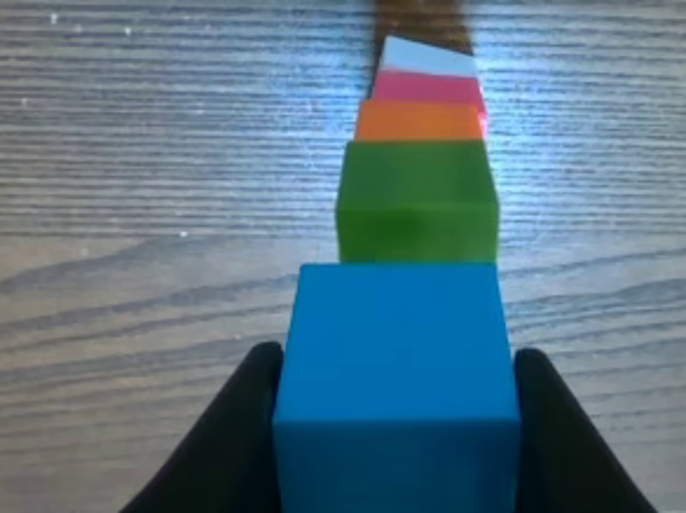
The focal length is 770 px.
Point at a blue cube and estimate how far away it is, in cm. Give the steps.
Pixel: (394, 422)
Endpoints: (275, 415), (518, 415)
Apparent size = 518 - 275 = 243 px
Actual size ≈ 2.5 cm
Distance = focal length · actual size / apparent size = 770 · 2.5 / 243 = 7.9 cm
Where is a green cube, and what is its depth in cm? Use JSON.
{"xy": [420, 207], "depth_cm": 12.1}
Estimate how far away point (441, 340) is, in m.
0.09
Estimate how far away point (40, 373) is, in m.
0.26
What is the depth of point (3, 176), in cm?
22.9
